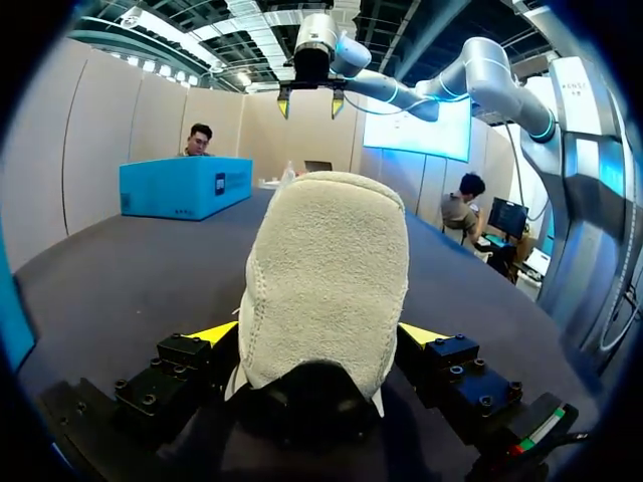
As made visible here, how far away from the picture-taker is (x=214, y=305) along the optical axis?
0.576ft

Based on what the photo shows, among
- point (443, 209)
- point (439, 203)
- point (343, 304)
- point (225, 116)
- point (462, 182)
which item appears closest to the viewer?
point (343, 304)

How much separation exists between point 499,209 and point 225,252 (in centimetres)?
280.4

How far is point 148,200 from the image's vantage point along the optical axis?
38.5cm

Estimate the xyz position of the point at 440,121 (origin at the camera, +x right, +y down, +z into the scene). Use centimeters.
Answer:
(102.4, -105.8, 135.4)

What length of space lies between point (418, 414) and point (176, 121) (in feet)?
9.17

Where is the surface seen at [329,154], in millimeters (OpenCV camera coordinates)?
(107, -1031, 2229)

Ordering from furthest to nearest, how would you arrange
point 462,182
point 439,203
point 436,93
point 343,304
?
point 439,203 → point 462,182 → point 436,93 → point 343,304

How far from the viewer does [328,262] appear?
6.1 cm

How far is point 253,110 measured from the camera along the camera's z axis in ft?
7.20

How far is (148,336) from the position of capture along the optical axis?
11.7cm

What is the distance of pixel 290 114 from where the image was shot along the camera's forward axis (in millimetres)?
2144

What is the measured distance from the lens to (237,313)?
17.1cm

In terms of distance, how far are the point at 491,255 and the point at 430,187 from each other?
954 mm

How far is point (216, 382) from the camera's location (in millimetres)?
68

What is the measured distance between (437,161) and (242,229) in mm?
2126

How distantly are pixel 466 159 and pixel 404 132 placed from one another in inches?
23.87

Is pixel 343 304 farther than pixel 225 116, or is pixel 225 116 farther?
pixel 225 116

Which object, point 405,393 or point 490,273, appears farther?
point 490,273

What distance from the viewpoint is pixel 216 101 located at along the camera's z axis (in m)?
1.94

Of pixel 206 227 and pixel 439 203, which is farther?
pixel 439 203

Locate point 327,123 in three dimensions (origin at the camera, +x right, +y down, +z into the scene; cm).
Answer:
(8.5, -138.5, 210.9)

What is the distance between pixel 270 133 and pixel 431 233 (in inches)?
92.52
